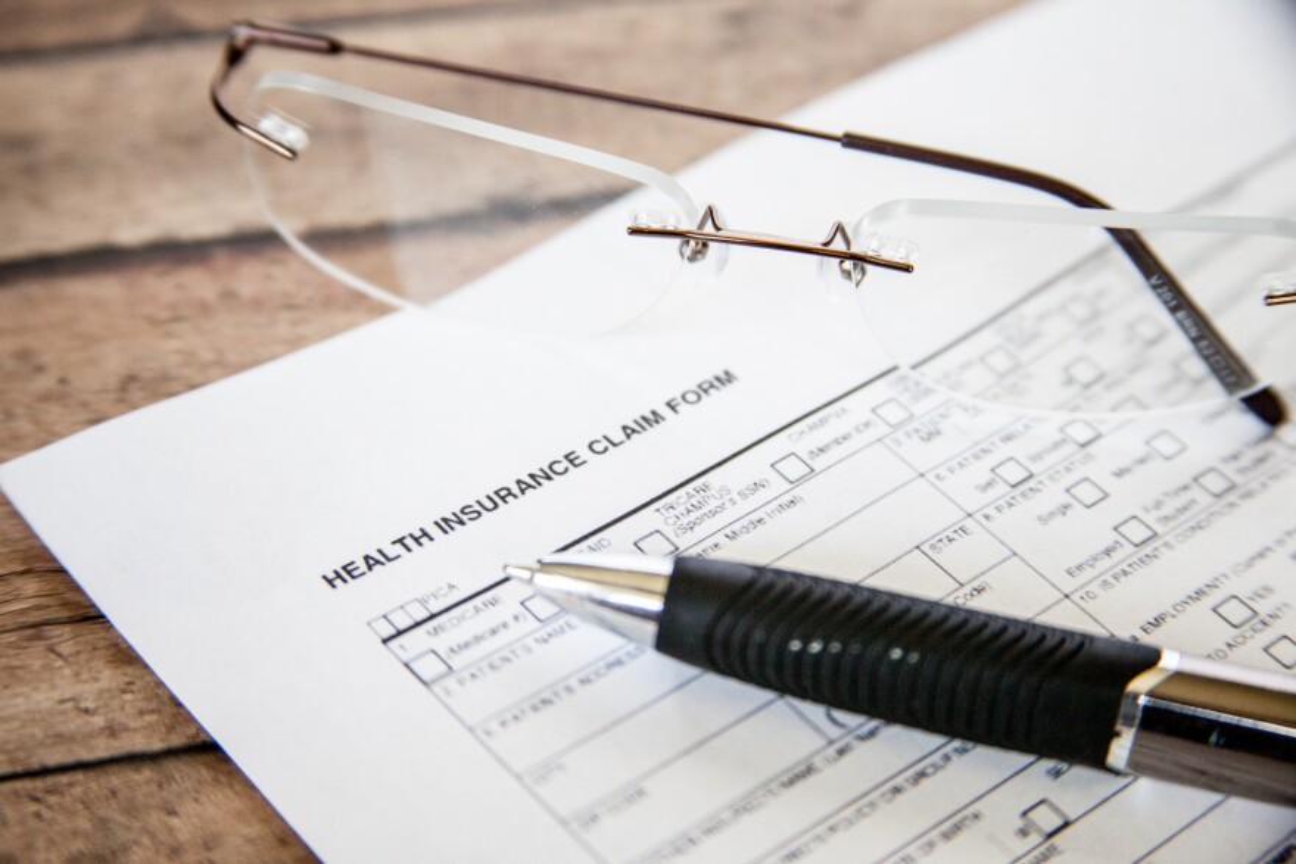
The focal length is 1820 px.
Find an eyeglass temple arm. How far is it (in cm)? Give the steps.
Pixel: (881, 146)
Edges: (233, 28), (1286, 411)
Apparent size = sqrt((1286 - 233)**2 + (411 - 28)**2) = 1120 px
Real size ~ 11.1 cm
Depth = focal length * real size / apparent size = 1820 * 11.1 / 1120 = 18.0 cm
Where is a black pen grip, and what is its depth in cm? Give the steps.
Pixel: (904, 655)
Edges: (666, 607), (1117, 704)
Apparent size = sqrt((1117 - 666)**2 + (704 - 607)**2) = 461 px
Real size ~ 3.6 cm
Depth = focal length * real size / apparent size = 1820 * 3.6 / 461 = 14.2 cm
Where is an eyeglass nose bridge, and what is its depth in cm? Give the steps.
Pixel: (768, 240)
Edges: (629, 225), (912, 264)
Apparent size = sqrt((912 - 629)**2 + (264 - 225)**2) = 286 px
Real size ~ 2.7 cm
Depth = focal length * real size / apparent size = 1820 * 2.7 / 286 = 17.2 cm
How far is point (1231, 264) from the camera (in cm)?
17.9
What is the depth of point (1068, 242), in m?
0.180
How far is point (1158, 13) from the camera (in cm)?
20.9
